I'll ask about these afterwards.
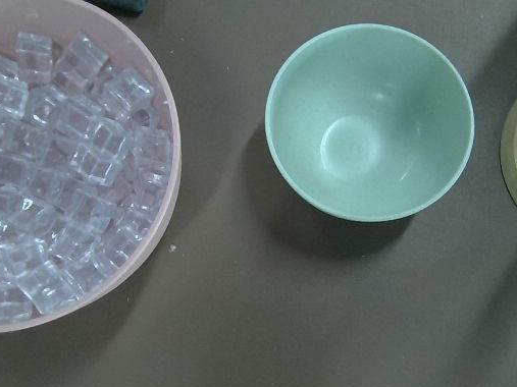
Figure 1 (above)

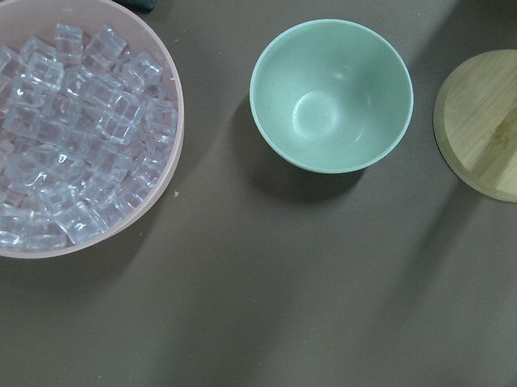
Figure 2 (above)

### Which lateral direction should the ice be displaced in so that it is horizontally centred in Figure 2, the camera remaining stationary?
right

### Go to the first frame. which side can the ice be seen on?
left

